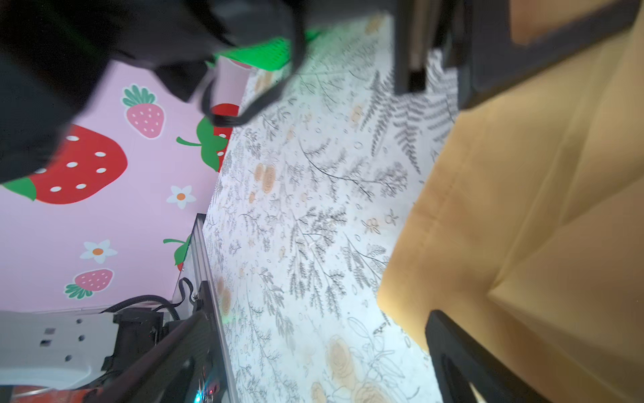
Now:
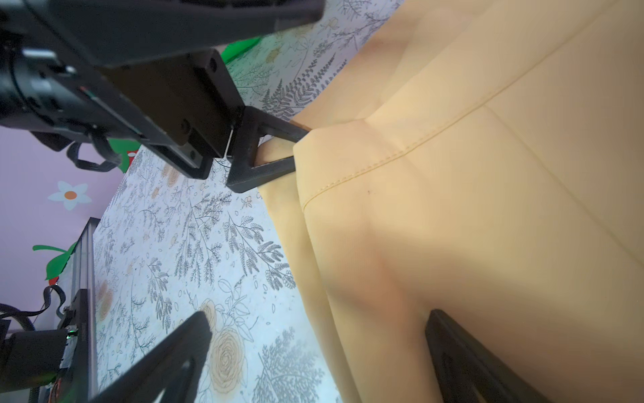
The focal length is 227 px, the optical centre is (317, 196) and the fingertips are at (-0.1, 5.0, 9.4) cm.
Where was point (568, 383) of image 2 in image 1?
out of view
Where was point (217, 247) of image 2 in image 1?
[337, 275]
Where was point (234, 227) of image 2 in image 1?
[359, 256]
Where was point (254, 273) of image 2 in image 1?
[399, 326]
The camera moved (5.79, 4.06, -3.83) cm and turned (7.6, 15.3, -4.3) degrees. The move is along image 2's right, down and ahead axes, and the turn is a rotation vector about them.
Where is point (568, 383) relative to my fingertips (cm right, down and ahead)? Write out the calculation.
In image 1: out of view, so can't triangulate
Depth ~ 7.2 cm
Right of the camera ~ 8.0 cm
Down from the camera ~ 5.6 cm
Offset = (right, down, depth) - fingertips = (8.0, 5.6, 7.2) - (-0.1, 5.0, 9.4) = (8.1, 0.6, -2.2) cm
Between the fingers? no
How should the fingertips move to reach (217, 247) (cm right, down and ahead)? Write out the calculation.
In image 1: (337, 275)
Lens distortion: small
Corrected for the turn = (337, 275) rotated by (-7.6, -15.3, 4.3) degrees = (268, 311)
Parallax in y = 311 - 247 = 64 px
Pixels from centre = 311 - 196 = 115 px
Depth = (focal length * move down - pixels from centre * move ahead) / parallax = (227 * 4.06 - 115 * (-3.83)) / 64 = (921.62 - (-440.45)) / 64 = 1362.07 / 64 = 21.3 cm
Right of the camera ~ -9.4 cm
Down from the camera ~ 4.5 cm
Offset = (right, down, depth) - fingertips = (-9.4, 4.5, 21.3) - (-0.1, 5.0, 9.4) = (-9.3, -0.5, 11.9) cm
Between the fingers? no
